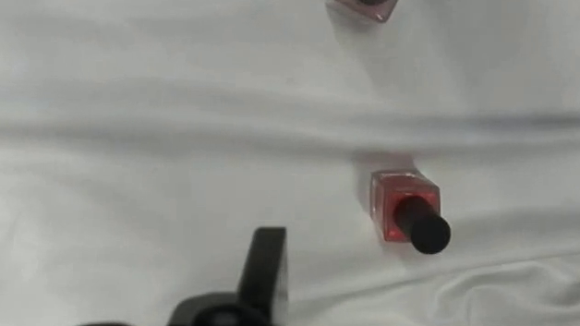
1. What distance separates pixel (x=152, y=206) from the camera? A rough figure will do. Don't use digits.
Three hundred fifty-three millimetres
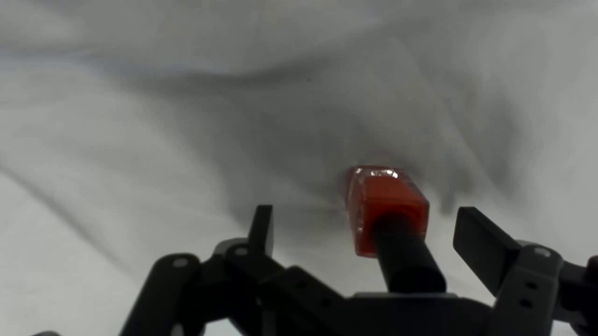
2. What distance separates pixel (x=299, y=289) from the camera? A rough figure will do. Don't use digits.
Eighty-nine millimetres
